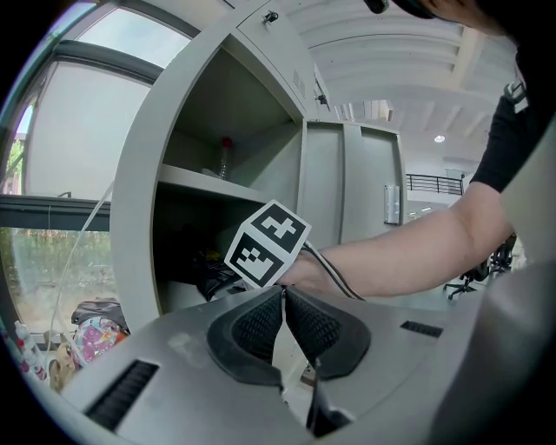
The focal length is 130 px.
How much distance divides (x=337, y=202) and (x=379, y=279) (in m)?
0.17

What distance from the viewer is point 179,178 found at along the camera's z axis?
0.413ft

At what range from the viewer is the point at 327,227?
0.27 m

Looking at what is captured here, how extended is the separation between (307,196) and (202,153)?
0.42m

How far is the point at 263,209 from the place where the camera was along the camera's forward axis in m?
0.15

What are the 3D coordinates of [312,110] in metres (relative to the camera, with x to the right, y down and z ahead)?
(0.097, -0.331, 0.315)

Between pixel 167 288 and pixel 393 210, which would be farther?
pixel 393 210

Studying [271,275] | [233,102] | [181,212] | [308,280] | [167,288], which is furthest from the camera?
[181,212]

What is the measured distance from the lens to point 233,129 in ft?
1.16

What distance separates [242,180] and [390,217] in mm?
425

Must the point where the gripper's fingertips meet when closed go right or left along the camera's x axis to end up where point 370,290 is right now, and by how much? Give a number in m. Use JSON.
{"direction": "right", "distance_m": 0.109}

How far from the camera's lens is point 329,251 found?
15.8cm

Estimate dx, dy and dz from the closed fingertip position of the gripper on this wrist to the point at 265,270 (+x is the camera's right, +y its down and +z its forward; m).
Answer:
(-0.023, -0.001, 0.024)

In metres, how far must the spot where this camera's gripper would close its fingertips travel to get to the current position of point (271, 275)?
0.03

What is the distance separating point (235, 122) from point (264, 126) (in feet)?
0.28

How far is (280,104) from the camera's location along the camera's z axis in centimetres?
23.2

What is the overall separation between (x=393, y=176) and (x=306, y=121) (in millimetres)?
250

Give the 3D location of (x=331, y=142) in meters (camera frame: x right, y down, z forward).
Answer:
(0.122, -0.186, 0.270)

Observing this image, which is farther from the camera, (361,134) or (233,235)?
(233,235)

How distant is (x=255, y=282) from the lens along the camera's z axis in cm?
14.4

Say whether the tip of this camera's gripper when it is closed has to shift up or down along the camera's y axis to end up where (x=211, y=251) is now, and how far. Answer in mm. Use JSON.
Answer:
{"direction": "down", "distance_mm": 57}

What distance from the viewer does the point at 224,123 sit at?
32.4cm

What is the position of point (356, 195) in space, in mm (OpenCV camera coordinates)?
(165, -56, 255)

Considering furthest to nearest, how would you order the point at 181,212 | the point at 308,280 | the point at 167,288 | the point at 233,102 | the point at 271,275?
1. the point at 181,212
2. the point at 233,102
3. the point at 167,288
4. the point at 308,280
5. the point at 271,275

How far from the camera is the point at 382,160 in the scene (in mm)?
252

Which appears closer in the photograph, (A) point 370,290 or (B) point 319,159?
(A) point 370,290
